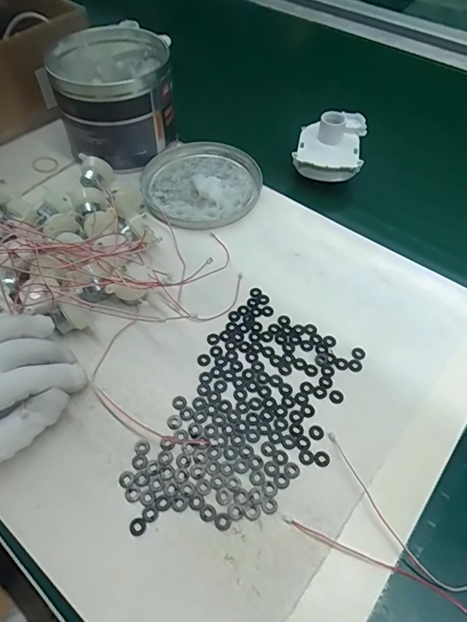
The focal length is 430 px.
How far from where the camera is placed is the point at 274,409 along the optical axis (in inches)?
12.99

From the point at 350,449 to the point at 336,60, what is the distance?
0.79 m

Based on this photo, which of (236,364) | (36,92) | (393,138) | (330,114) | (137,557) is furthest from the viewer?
(393,138)

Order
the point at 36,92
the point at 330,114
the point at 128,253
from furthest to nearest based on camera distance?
the point at 36,92, the point at 330,114, the point at 128,253

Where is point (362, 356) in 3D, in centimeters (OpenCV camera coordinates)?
(10.4, 3.7, 35.8)

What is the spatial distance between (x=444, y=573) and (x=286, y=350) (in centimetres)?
17.7

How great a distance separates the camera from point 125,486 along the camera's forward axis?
0.960ft

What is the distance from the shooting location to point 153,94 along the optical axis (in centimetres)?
43.5

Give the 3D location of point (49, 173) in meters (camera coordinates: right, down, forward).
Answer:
(-0.208, -0.155, 0.478)

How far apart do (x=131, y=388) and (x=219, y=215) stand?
0.21 m

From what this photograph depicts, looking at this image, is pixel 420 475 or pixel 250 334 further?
pixel 250 334

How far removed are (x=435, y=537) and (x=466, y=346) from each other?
0.16 metres

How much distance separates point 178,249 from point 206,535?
25.2cm

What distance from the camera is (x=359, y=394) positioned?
33.9 centimetres

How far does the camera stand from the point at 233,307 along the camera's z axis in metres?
0.38

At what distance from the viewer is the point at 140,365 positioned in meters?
0.35

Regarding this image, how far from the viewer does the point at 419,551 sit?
0.917 feet

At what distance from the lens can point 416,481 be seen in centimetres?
30.4

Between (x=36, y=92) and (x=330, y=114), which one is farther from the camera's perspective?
(x=36, y=92)

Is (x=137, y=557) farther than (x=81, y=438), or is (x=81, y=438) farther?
(x=81, y=438)

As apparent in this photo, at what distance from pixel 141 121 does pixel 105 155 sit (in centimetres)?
5.4

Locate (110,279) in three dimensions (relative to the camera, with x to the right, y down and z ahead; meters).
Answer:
(-0.103, -0.026, 0.357)

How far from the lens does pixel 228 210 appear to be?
45.2cm
